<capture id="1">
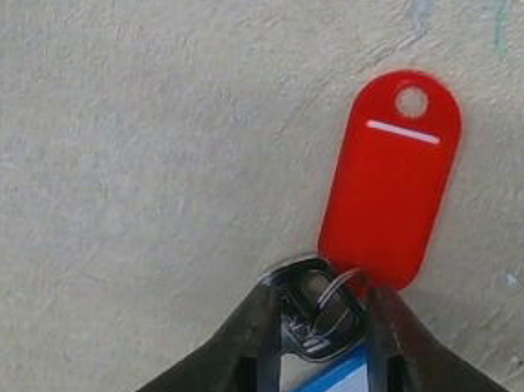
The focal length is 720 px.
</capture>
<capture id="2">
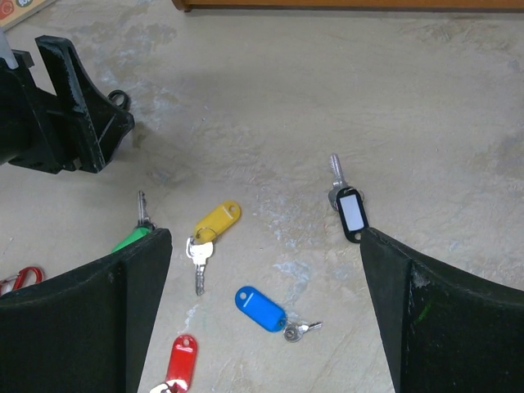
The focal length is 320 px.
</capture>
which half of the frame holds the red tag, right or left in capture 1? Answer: right
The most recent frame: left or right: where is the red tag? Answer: left
